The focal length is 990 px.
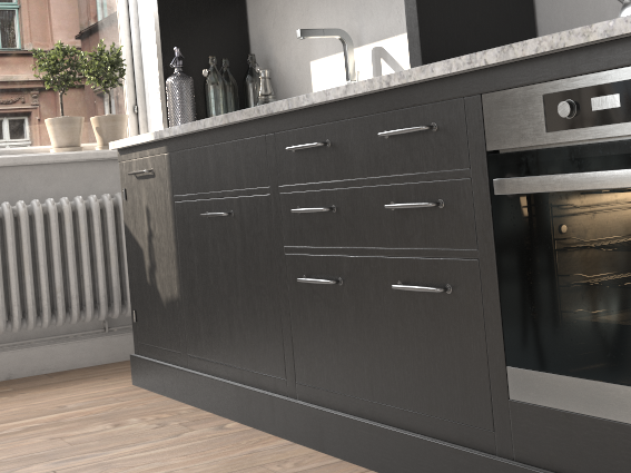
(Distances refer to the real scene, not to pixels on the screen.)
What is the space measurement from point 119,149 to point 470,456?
2.09 metres

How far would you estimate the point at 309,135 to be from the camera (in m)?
2.60

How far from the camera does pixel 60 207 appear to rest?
415cm

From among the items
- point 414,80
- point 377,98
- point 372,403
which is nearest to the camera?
point 414,80

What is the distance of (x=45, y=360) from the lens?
424 centimetres

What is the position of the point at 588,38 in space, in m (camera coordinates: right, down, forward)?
(0.47, -0.35, 1.75)

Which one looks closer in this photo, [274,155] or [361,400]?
[361,400]

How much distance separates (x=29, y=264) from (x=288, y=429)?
1695 millimetres

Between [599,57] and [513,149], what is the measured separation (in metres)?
0.28

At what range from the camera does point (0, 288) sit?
3971 mm

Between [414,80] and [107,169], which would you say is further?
[107,169]

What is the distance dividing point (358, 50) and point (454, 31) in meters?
0.89

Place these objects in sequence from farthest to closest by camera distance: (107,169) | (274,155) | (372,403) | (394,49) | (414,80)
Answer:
(107,169), (394,49), (274,155), (372,403), (414,80)

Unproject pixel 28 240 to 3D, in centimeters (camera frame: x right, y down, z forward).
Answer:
(-119, 2, 403)

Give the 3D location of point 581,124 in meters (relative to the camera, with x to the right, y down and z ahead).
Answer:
(0.48, -0.21, 1.83)

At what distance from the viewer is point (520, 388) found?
6.70 ft

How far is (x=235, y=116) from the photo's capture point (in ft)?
9.44

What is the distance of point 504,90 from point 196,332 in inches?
65.7

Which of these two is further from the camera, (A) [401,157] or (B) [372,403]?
(B) [372,403]

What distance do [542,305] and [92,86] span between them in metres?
3.01

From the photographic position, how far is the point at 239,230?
118 inches

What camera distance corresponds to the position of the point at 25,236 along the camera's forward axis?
4.02 meters

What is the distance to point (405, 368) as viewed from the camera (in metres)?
2.36
